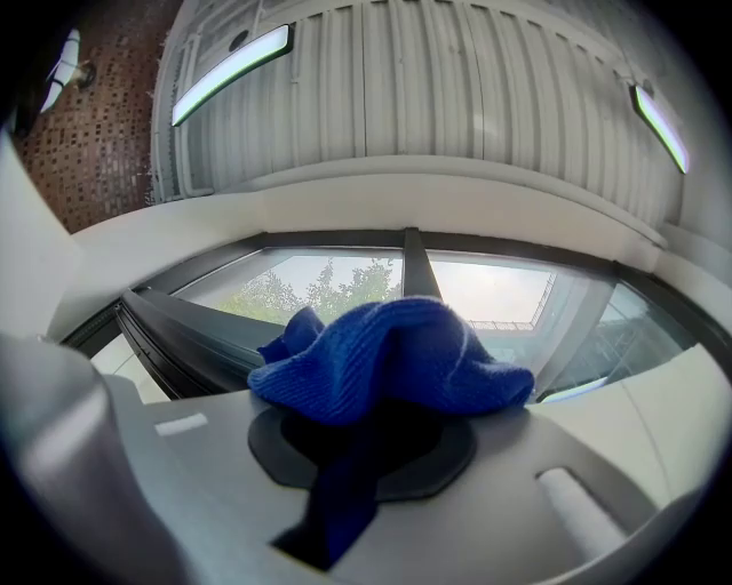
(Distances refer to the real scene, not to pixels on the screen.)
point <381, 213> to point <296, 241> dist: 0.54 m.
estimated 3D distance, point <323, 179> to point <396, 165>: 0.41 m.
point <396, 165> z distance from camera: 0.83 m.
farther item, point <447, 181> vs point <296, 241>: Point <296, 241>.
point <367, 239> distance from viewpoint: 0.92 m.
